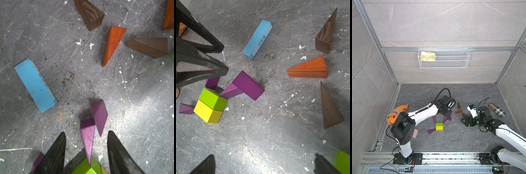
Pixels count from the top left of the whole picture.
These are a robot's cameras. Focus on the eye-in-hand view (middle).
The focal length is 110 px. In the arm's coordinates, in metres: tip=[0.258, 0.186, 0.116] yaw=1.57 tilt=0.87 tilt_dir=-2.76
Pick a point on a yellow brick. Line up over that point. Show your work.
Yellow brick: at (210, 106)
Spot straight below the gripper: (293, 148)
Error right in the picture ≈ -0.171 m
Error up in the picture ≈ 0.075 m
Picture right, in the arm's axes = (cos(yaw), sin(yaw)) = (cos(1.57), sin(1.57)) = (0.001, 1.000)
Picture up, in the arm's axes = (-sin(yaw), cos(yaw)) = (-1.000, 0.001)
Move = error right * picture right + error up * picture up = -0.171 * (0.001, 1.000) + 0.075 * (-1.000, 0.001) = (-0.075, -0.171) m
Goal = tip + move = (0.258, 0.186) + (-0.075, -0.171) = (0.183, 0.015) m
Length of the move = sqrt((-0.075)^2 + (-0.171)^2) = 0.187 m
Lined up already (within 0.02 m)? 0.187 >= 0.02, so no
